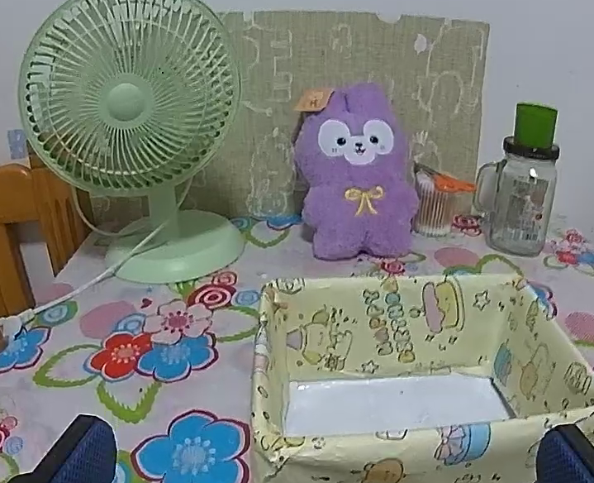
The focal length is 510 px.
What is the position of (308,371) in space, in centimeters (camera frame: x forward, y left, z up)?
(37.8, -0.8, -9.9)

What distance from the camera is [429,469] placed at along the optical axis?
0.223m

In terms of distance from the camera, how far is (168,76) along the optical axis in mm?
431

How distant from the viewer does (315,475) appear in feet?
0.731

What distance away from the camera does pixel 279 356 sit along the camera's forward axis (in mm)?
336

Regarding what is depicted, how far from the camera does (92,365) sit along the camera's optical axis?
422 mm

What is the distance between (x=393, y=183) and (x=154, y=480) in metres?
0.419

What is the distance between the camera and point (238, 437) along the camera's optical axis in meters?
0.347

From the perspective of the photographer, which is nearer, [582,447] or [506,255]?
[582,447]

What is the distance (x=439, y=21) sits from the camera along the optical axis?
614 mm

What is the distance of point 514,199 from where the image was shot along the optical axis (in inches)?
22.78

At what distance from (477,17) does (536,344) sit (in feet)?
1.584

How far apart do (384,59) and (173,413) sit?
50.5 cm

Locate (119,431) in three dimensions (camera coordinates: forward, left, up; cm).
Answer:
(34.8, 13.5, -14.0)

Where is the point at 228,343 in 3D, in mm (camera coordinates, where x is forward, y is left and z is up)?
(452, 63, -92)

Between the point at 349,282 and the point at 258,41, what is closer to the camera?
the point at 349,282

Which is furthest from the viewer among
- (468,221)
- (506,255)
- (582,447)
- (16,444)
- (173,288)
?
(468,221)

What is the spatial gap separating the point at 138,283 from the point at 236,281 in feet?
0.372

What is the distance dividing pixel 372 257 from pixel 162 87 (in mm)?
313

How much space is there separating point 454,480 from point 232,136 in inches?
21.48

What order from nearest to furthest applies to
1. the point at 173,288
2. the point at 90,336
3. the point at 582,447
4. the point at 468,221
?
1. the point at 582,447
2. the point at 90,336
3. the point at 173,288
4. the point at 468,221

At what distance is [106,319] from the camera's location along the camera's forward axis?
48.9 centimetres

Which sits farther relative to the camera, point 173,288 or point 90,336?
point 173,288
